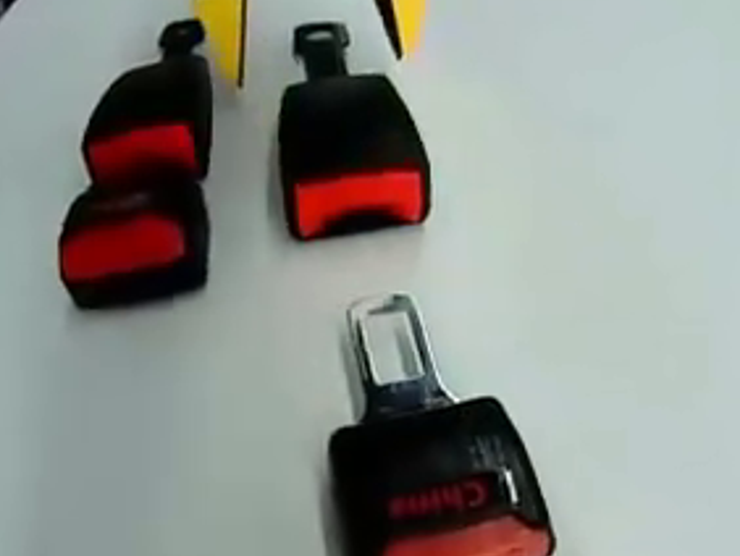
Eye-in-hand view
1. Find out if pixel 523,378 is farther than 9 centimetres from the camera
yep
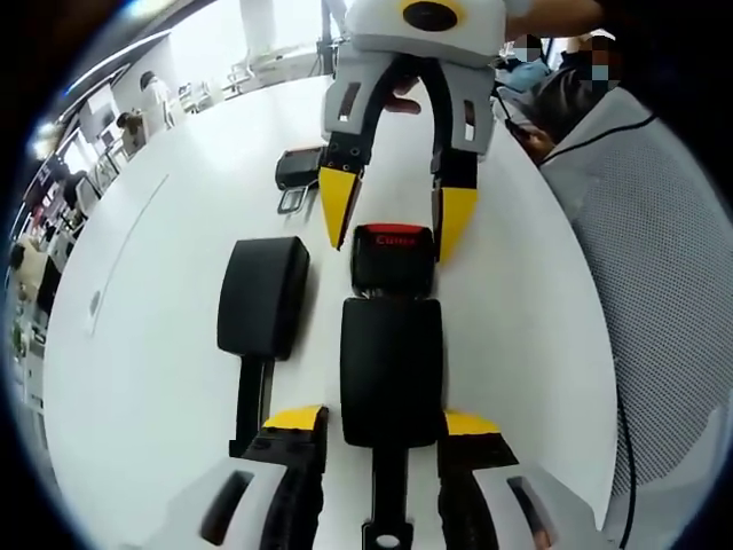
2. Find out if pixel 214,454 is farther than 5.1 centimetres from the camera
yep
